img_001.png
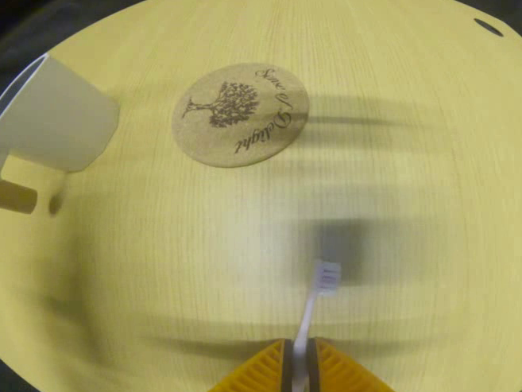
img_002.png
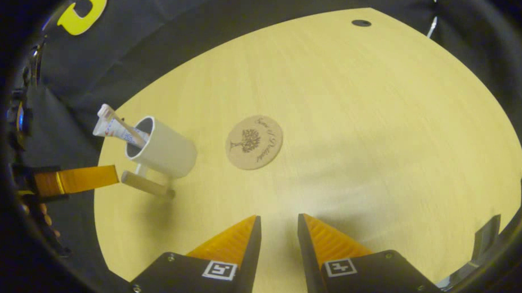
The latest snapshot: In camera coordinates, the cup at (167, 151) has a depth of 9.9 in.
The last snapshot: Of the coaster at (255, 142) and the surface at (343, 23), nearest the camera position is the coaster at (255, 142).
